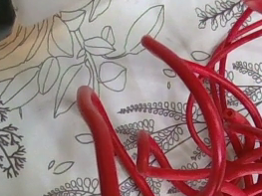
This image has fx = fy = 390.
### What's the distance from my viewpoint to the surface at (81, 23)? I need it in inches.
4.5 in

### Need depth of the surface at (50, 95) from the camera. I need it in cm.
10.8 cm

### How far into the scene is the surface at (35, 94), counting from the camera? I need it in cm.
10.6 cm

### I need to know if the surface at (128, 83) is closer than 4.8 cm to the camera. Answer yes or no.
No

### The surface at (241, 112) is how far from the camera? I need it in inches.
5.2 in

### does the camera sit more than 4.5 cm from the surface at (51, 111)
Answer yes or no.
Yes

